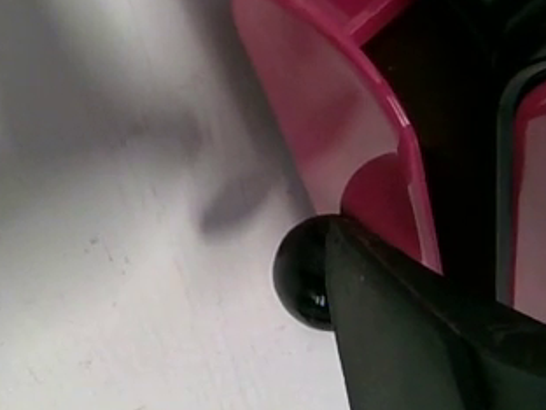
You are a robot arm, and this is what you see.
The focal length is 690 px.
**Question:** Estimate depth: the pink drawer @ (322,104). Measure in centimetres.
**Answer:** ~13.4 centimetres.

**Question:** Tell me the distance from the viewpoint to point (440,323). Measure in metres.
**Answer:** ~0.092 metres.

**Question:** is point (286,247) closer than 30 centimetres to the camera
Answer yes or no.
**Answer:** Yes.

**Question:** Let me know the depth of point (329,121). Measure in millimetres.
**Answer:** ~137 millimetres.

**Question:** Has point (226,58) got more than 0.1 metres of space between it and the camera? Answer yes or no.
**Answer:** Yes.

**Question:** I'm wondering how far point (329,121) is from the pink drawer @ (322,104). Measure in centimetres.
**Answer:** ~0.4 centimetres.

